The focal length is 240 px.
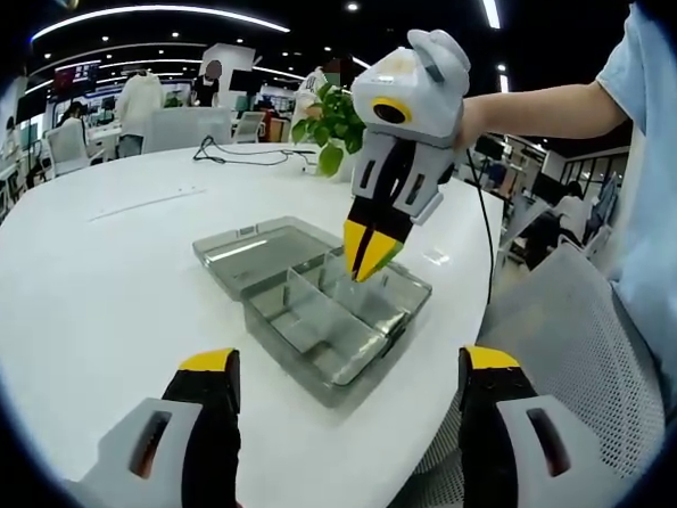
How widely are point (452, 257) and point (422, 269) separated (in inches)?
4.06

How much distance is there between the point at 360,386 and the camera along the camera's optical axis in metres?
0.181

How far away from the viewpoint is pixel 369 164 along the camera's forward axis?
19.1 centimetres

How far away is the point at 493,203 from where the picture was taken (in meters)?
1.119

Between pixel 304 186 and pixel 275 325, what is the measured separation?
0.460 m

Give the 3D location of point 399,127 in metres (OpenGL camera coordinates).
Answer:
(0.044, 0.091, -0.152)

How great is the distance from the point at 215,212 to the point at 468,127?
402mm

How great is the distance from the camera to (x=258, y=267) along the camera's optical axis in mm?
249

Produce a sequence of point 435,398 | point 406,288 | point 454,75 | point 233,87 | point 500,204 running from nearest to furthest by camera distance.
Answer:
1. point 454,75
2. point 435,398
3. point 406,288
4. point 500,204
5. point 233,87

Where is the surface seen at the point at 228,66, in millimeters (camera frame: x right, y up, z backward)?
(-2396, 3915, -3519)

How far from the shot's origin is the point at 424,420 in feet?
0.511

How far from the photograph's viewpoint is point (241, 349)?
187mm

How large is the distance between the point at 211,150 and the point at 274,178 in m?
0.442

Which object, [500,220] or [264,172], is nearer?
[264,172]

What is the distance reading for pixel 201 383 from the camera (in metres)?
0.067

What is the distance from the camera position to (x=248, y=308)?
0.586ft

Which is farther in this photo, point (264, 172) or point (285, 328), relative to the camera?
point (264, 172)

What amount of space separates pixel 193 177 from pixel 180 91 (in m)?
5.353

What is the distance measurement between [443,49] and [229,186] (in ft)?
1.722

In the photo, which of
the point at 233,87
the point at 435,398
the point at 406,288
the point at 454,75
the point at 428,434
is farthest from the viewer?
the point at 233,87

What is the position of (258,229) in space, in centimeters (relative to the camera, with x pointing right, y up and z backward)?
(-10.9, 3.3, -31.4)

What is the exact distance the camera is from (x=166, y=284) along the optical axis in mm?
222

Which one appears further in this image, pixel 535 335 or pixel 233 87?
pixel 233 87
